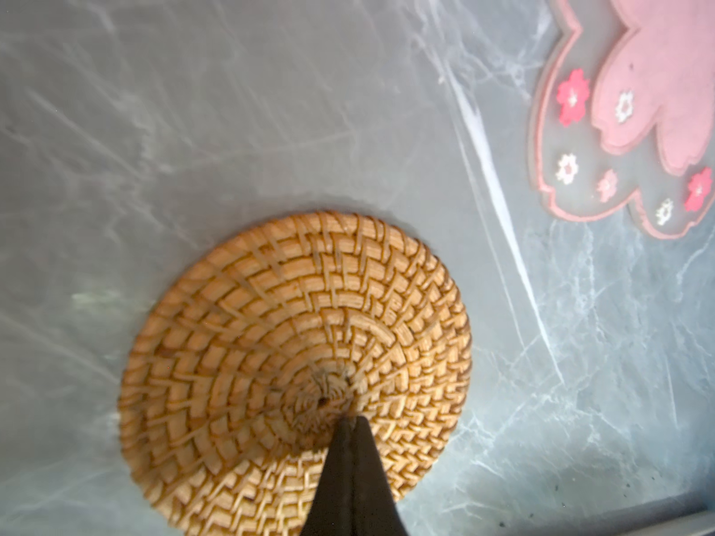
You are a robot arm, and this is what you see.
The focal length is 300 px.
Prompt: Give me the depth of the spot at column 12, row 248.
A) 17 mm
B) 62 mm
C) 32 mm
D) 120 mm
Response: B) 62 mm

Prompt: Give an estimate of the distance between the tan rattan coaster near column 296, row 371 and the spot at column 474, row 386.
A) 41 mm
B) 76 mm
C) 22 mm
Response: B) 76 mm

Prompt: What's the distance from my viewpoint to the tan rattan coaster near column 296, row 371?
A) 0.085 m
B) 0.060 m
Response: A) 0.085 m

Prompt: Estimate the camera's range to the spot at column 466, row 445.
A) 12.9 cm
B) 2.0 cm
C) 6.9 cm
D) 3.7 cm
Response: A) 12.9 cm

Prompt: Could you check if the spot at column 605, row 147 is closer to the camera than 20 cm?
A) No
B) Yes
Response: B) Yes

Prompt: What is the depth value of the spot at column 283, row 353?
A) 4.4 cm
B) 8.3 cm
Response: B) 8.3 cm

